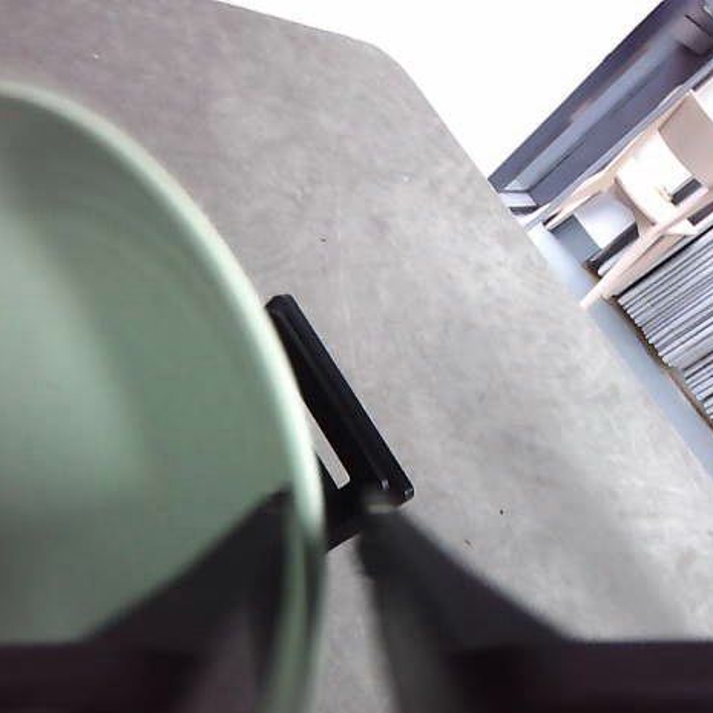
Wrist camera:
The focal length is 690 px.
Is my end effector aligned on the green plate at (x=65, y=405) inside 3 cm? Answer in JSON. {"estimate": false}
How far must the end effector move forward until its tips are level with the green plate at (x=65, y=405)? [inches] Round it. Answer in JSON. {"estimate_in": 1}
